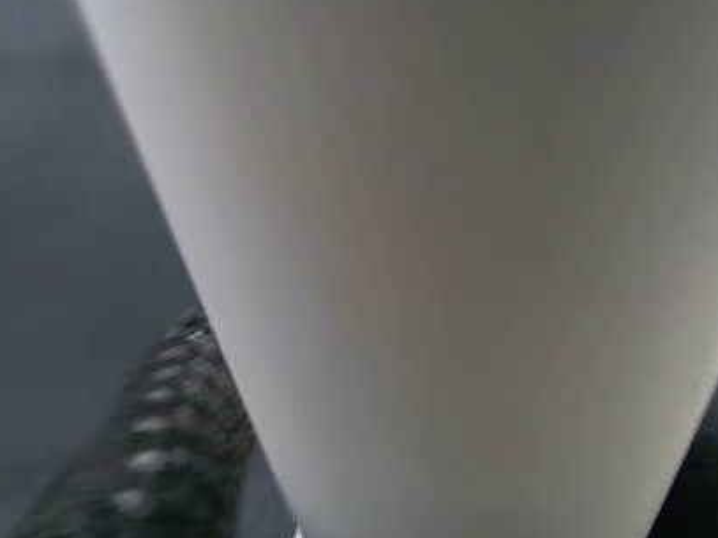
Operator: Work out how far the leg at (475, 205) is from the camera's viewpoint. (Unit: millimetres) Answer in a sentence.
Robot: The camera sees the leg at (475, 205) at a depth of 47 mm.
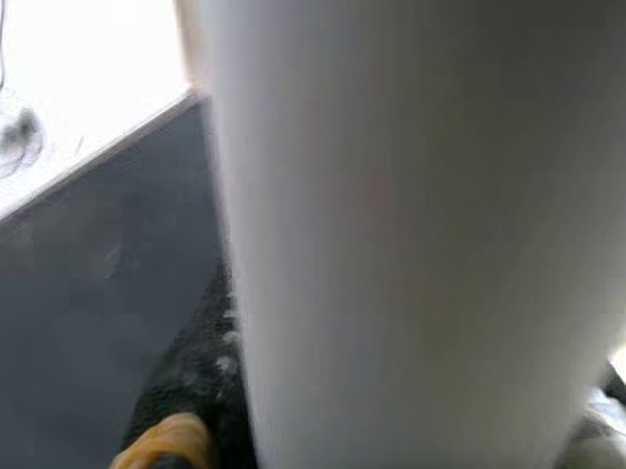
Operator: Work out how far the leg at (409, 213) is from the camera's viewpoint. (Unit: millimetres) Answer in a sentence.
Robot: The camera sees the leg at (409, 213) at a depth of 45 mm.
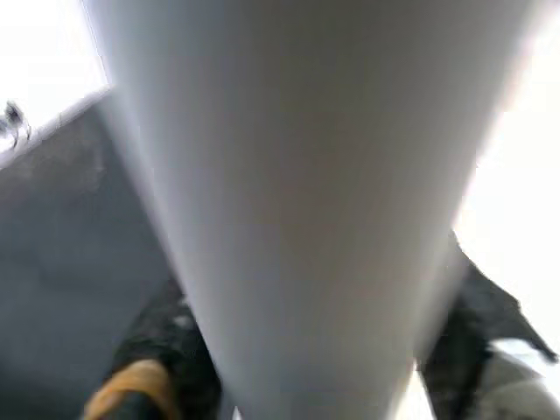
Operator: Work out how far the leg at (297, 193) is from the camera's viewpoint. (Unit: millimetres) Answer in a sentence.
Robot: The camera sees the leg at (297, 193) at a depth of 45 mm.
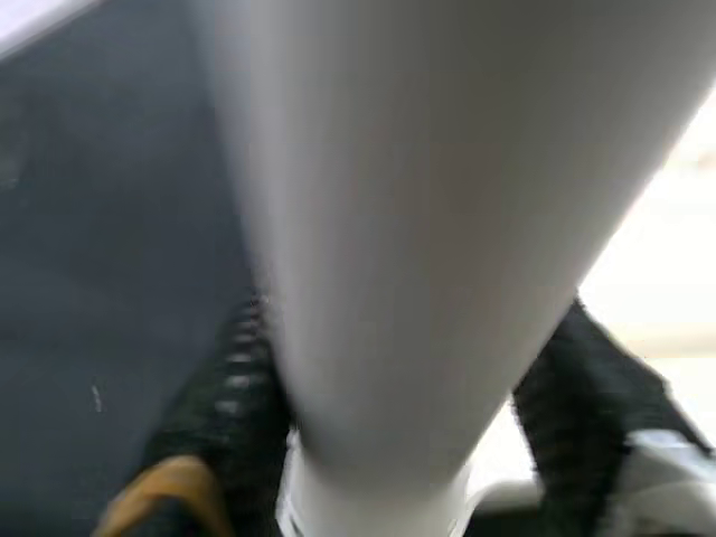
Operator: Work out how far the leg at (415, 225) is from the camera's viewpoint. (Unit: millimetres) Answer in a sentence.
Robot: The camera sees the leg at (415, 225) at a depth of 48 mm.
